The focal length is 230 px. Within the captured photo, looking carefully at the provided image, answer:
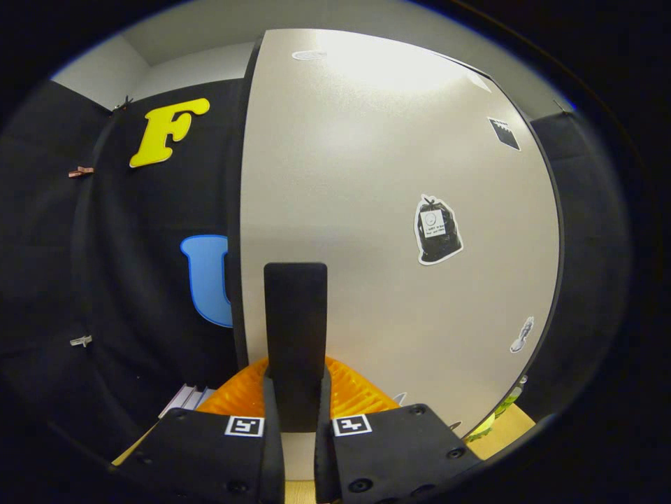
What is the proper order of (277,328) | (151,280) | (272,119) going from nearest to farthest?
(277,328)
(272,119)
(151,280)

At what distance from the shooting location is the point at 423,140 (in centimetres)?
16.9

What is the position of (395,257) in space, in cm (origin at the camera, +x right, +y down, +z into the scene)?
(4.5, 0.5, 16.9)

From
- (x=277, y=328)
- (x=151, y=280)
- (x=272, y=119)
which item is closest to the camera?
(x=277, y=328)

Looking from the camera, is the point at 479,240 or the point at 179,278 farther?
the point at 179,278

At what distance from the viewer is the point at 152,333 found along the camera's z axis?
513mm

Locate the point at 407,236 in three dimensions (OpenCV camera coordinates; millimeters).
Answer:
(56, -13, 170)

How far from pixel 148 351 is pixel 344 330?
2.553 feet

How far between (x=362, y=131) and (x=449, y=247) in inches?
5.03

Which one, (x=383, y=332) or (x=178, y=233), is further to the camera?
(x=178, y=233)

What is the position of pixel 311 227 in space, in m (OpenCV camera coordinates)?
(-0.017, -0.020, 0.161)

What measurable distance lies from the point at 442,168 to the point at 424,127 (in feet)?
0.154

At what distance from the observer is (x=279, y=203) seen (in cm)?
15.6

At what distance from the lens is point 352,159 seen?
163 mm

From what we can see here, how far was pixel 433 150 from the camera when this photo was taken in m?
0.170

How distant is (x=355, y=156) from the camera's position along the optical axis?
16.3 cm

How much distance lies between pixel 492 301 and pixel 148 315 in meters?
0.821

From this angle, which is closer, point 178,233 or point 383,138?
point 383,138

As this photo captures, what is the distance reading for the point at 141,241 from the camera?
52.0 cm

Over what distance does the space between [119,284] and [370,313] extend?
77.9 cm

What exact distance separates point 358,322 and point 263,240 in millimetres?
100

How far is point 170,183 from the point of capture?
21.16 inches

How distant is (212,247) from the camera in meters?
0.517
